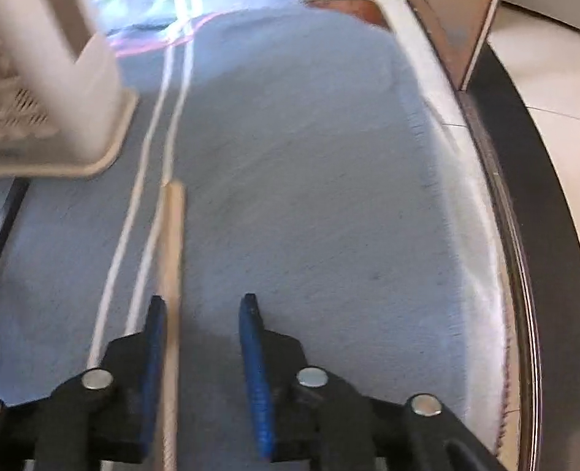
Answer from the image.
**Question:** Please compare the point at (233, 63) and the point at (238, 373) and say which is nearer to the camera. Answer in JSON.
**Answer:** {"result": "point at (238, 373)"}

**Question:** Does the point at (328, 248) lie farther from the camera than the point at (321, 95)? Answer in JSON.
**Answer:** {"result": false}

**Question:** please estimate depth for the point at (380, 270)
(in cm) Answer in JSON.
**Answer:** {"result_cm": 15.6}

